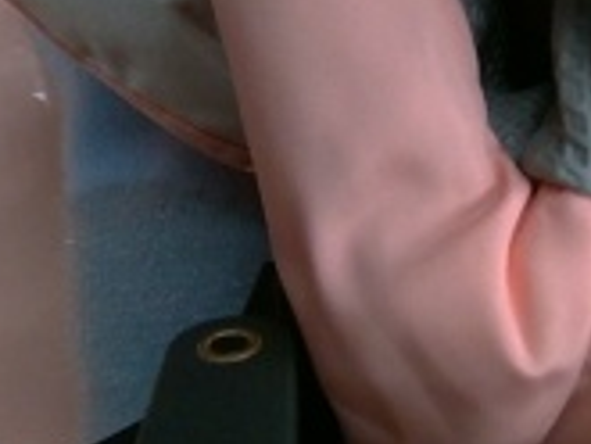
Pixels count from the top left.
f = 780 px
[INFO] range point 98,256 to point 313,187 (centimetres): 9.7
[INFO] range point 105,374 to point 316,62 (centimetres): 10.3
[INFO] range point 435,130 to point 453,313 (centimetres): 1.5
[INFO] farthest of point 98,256 and point 316,62: point 98,256
[INFO] point 363,384 depth value (centimetres): 7.1
[INFO] depth diff point 105,374 - point 435,130 (centimetres): 8.8
